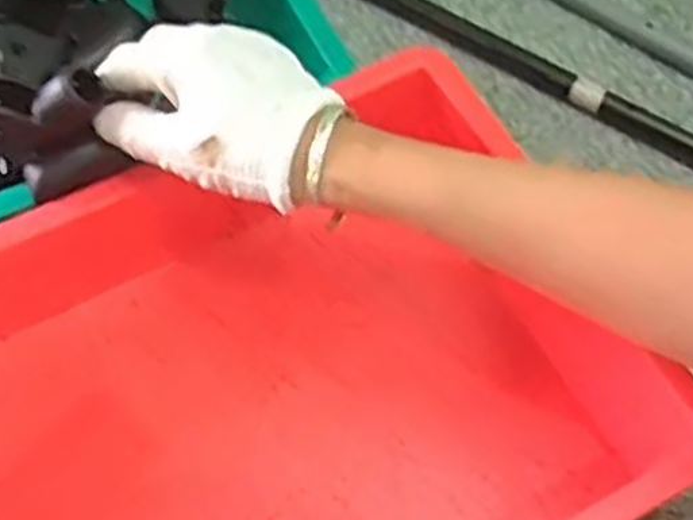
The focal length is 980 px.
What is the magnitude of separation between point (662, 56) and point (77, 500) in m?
0.450

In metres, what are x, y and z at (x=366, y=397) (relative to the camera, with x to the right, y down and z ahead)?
(0.011, 0.074, 0.526)

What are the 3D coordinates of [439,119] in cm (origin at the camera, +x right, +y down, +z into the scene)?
(4.9, -7.4, 52.2)

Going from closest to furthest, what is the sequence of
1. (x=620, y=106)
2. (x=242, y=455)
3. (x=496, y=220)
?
(x=496, y=220) → (x=242, y=455) → (x=620, y=106)

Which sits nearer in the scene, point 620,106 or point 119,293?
point 119,293

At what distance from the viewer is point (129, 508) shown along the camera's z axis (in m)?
0.494

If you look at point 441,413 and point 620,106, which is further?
point 620,106

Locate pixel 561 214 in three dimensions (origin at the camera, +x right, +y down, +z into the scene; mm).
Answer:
(87, -19, 400)

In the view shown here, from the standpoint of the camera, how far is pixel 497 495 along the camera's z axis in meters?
0.506

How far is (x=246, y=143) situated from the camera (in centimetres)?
42.1

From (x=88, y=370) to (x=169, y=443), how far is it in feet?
0.198

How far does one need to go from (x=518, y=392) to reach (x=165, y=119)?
0.778 ft

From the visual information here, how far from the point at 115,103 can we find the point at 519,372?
0.832 ft

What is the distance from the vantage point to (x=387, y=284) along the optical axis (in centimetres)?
55.1

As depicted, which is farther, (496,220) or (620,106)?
(620,106)

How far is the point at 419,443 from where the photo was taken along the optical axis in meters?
0.516

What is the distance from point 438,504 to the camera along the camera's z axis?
0.501 m

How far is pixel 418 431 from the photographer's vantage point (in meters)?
0.520

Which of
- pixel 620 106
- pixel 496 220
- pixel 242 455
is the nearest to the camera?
pixel 496 220

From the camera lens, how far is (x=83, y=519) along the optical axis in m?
0.489

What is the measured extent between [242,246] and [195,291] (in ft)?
0.122

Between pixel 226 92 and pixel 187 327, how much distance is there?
0.164m

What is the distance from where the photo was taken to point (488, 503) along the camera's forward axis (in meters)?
0.503
